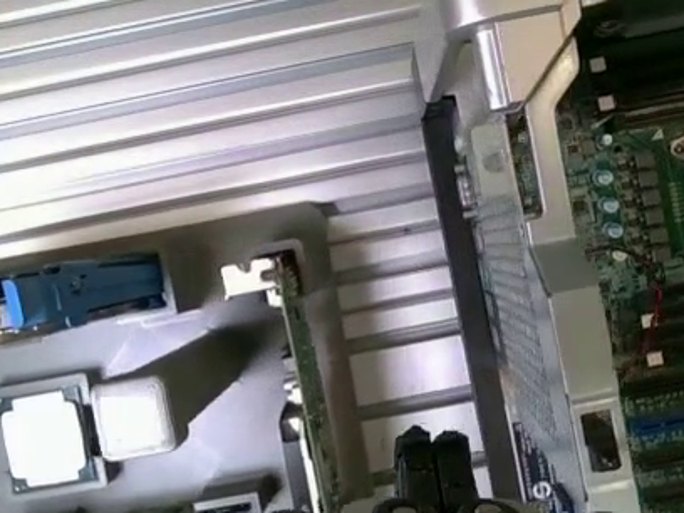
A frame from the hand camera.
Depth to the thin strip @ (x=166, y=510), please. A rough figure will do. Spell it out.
thirty-seven centimetres
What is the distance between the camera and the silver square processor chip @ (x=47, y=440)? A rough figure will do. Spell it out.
thirty-seven centimetres
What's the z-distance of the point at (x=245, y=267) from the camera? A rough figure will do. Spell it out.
twenty-six centimetres
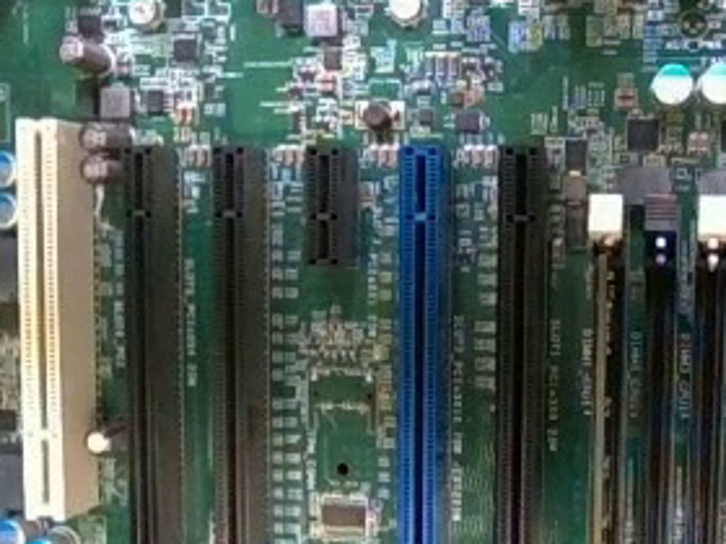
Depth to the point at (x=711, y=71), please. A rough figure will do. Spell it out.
nineteen centimetres
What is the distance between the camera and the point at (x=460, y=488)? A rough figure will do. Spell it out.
twenty-two centimetres
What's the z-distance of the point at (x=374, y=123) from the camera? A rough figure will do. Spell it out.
twenty-two centimetres
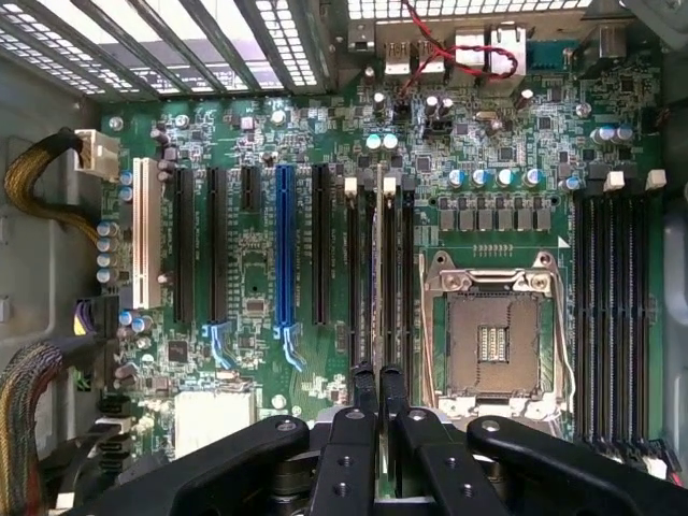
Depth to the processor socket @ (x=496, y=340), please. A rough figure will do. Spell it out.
twenty-three centimetres
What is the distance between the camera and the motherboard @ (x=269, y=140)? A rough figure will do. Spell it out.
twenty-five centimetres
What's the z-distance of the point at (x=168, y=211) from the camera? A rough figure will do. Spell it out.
twenty-five centimetres
